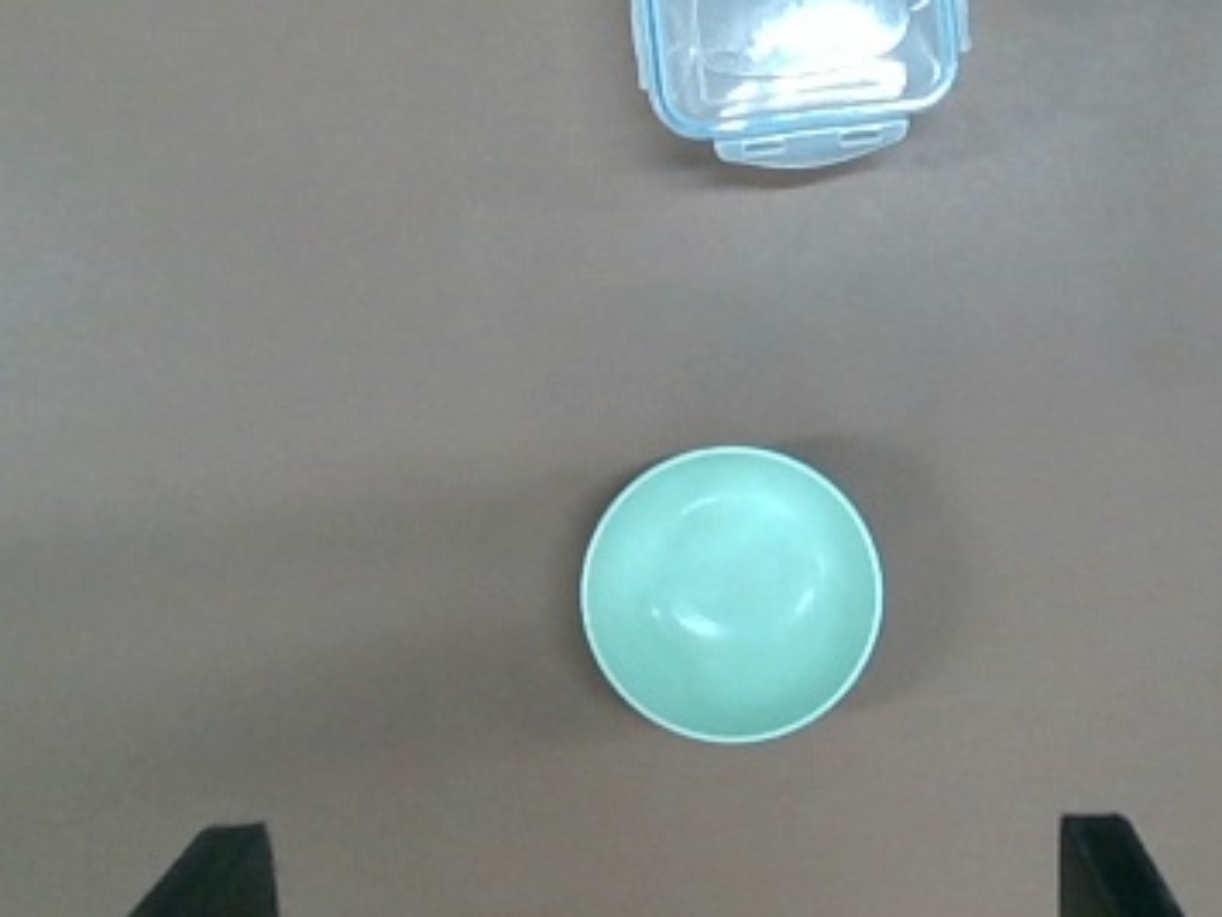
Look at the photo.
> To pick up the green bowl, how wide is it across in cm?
~13.7 cm.
